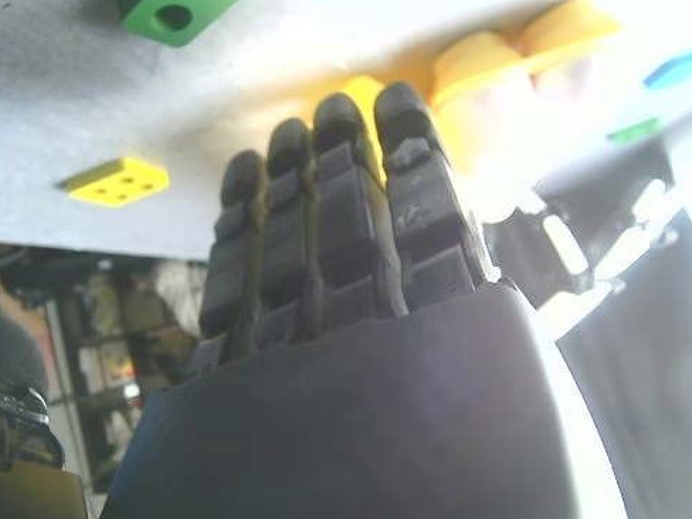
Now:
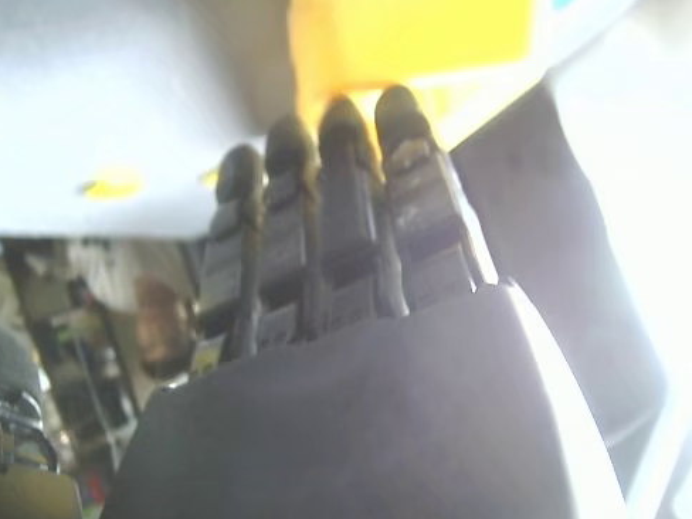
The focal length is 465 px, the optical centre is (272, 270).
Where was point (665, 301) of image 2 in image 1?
out of view
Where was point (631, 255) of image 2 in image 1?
out of view
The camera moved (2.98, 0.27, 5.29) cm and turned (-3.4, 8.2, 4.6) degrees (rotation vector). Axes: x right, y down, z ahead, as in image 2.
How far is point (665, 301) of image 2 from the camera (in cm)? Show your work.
In image 1: out of view, so can't triangulate
Depth ≈ 55.7 cm
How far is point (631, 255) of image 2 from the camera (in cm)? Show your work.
In image 1: out of view, so can't triangulate
Depth ≈ 57.9 cm
